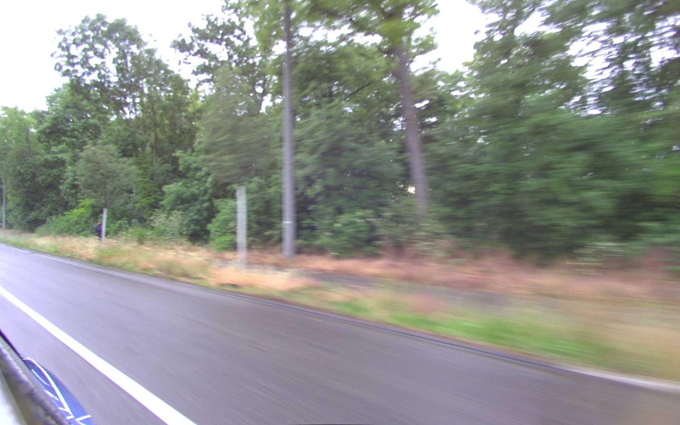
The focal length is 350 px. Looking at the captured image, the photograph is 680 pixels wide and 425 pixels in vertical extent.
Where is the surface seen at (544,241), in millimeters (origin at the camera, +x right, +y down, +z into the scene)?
(7091, 1004, 11965)

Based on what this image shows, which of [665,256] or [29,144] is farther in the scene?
[29,144]

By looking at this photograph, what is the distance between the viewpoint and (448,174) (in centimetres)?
1366

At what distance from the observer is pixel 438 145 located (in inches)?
543

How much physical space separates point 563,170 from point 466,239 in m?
3.49

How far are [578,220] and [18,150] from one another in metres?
58.9

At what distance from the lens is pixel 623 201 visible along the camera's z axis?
8866 mm

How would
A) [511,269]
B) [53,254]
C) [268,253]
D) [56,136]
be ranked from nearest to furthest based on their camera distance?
[511,269] < [268,253] < [53,254] < [56,136]

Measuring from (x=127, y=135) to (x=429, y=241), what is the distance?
2660cm

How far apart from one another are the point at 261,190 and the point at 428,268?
1030cm

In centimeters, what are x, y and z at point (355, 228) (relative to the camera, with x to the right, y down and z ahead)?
(78, 65, 1346)

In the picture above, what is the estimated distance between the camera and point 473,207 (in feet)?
40.0

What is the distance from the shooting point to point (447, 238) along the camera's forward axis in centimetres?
1142

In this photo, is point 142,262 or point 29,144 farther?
point 29,144

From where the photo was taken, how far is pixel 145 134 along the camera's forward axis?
34.0 meters

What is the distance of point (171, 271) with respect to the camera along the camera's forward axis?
998 centimetres

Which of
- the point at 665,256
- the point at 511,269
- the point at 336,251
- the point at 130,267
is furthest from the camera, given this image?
the point at 336,251

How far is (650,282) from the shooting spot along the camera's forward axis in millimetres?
7673

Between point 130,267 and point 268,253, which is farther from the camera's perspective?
point 268,253

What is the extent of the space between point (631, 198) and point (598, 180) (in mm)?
1016

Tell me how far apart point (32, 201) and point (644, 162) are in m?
60.9

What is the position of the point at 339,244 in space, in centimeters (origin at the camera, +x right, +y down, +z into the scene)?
(20, 128, 1390)

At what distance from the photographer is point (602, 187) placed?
891cm
